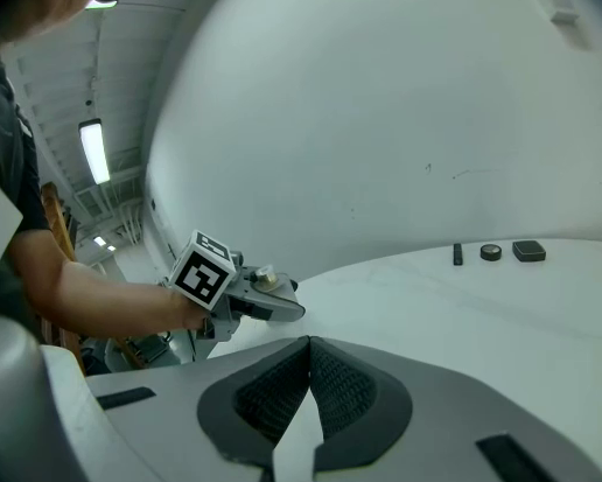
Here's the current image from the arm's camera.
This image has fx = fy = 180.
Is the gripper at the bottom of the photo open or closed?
It looks closed or nearly closed.
What distance separates the spot at pixel [266, 274] from the camera? [millimetres] Roughly is fine. Digits only.
275
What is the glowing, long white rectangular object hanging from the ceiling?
A ceiling light.
Range to the point at [387, 97]? [millimetres] Roughly is fine. Digits only.
358
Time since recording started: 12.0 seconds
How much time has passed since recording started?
12.0 seconds have passed since recording started.
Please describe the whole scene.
A gripper reaches over a white table in front of a plain, light-coloured wall, with three small dark objects near the far edge of the table. On the left, a person's arm is next to another grey device carrying a cube with black and white markers. Ceiling lights are visible in the room behind.
